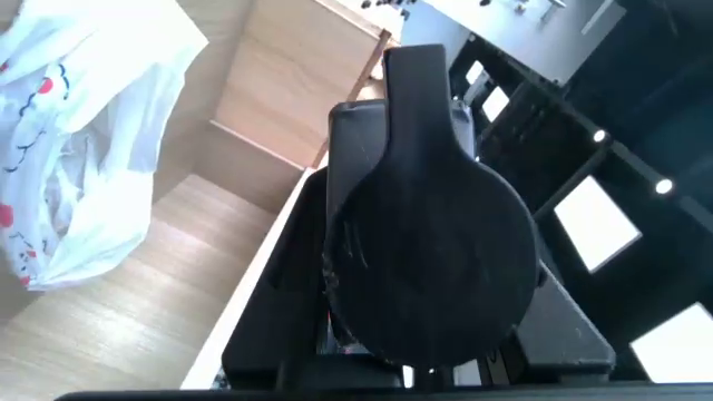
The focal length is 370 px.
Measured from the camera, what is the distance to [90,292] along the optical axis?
498 millimetres

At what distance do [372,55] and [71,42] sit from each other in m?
0.525

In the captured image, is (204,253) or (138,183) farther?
(204,253)

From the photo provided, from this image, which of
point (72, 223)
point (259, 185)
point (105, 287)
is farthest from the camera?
point (259, 185)

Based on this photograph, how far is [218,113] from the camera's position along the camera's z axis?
31.34 inches

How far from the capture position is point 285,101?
775 mm

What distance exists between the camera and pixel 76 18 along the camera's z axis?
0.281m

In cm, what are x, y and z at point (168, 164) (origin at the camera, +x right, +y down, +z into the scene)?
(-36.4, -6.8, 70.9)

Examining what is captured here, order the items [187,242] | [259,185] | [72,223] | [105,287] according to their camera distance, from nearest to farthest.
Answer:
[72,223] < [105,287] < [187,242] < [259,185]

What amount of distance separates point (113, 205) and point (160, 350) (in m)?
0.214

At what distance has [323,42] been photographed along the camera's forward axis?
2.346 ft

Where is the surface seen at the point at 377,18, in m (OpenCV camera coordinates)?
(0.041, -0.340, 0.684)

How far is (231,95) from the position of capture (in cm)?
78.2

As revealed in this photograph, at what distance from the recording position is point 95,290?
504mm

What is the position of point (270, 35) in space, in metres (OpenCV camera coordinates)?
(-0.168, -0.324, 0.718)

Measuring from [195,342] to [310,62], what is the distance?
1.793 ft

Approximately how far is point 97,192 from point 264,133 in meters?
0.437

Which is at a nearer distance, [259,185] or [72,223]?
[72,223]

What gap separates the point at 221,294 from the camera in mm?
614

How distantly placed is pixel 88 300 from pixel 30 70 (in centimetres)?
33.6

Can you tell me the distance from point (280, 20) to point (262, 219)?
1.350ft

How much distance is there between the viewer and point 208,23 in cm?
55.9
